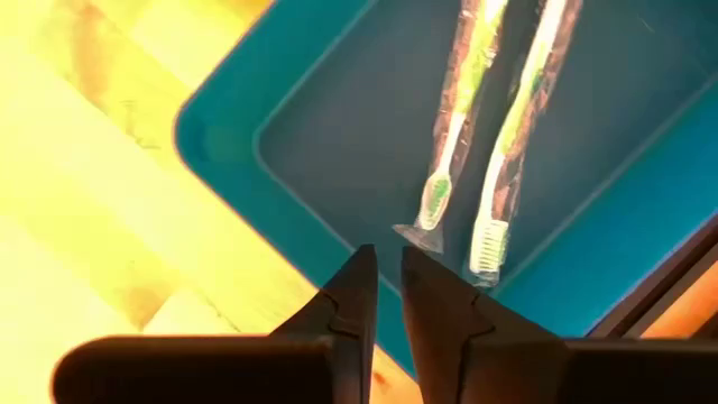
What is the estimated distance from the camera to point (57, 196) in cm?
23.2

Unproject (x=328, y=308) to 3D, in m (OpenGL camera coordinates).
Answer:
(-0.005, -0.020, -0.067)

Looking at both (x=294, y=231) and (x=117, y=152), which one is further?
(x=117, y=152)

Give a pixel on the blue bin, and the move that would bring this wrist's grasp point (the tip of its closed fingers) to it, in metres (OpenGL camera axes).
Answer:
(224, 146), offset (-0.080, 0.047, -0.081)

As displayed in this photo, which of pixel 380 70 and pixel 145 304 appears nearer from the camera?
pixel 380 70

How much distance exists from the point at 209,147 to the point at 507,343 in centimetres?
15.6

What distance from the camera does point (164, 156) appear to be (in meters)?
0.225

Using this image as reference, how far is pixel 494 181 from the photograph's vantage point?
20.2cm

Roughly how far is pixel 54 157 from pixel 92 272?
0.253ft

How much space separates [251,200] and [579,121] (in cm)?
18.4

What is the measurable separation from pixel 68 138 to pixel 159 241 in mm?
88

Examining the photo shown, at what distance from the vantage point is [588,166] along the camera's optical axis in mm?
206

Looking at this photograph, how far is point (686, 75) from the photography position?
0.649 feet

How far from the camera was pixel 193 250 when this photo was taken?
22.8 cm

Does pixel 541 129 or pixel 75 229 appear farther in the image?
pixel 75 229

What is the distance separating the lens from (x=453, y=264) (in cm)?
21.3

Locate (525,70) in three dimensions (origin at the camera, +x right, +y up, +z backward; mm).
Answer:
(90, 70, -192)

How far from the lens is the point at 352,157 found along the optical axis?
21.6cm
